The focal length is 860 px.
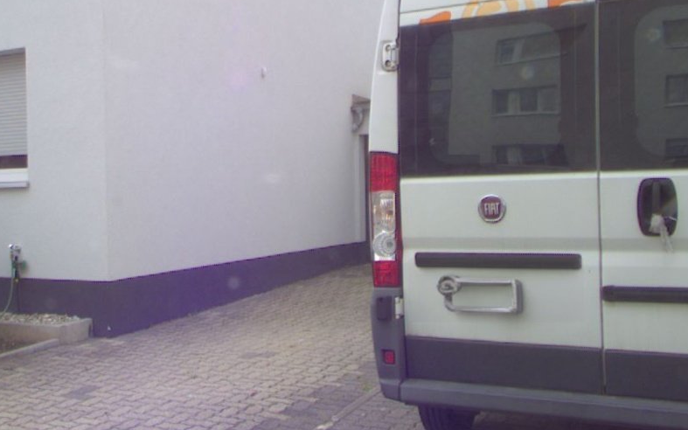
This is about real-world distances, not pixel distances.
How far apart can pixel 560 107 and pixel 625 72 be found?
27 cm

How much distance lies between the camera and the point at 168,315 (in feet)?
28.5

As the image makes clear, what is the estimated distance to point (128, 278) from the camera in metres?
8.01

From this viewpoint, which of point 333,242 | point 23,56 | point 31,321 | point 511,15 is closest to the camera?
point 511,15

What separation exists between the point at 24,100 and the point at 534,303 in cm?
629

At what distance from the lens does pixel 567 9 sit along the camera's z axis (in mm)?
3763

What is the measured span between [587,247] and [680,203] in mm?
409

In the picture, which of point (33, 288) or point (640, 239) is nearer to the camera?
point (640, 239)

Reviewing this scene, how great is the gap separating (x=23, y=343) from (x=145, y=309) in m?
1.41

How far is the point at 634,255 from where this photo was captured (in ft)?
12.1

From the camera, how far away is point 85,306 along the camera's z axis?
785 centimetres

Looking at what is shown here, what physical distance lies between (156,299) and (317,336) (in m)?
1.75

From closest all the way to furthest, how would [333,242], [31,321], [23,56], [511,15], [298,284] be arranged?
[511,15] < [31,321] < [23,56] < [298,284] < [333,242]

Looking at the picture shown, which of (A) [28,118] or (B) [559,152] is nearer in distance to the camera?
(B) [559,152]

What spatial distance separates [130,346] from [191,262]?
192cm

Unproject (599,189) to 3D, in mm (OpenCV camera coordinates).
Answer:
(1011, -102, 3700)

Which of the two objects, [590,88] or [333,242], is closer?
[590,88]

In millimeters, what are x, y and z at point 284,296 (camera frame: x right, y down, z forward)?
(-757, 956, 10517)

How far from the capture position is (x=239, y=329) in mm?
8422

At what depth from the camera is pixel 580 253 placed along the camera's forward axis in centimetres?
377

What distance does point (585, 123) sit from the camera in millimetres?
3695

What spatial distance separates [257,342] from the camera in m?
7.66

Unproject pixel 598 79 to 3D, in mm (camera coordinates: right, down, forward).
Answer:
(995, -525, 3648)
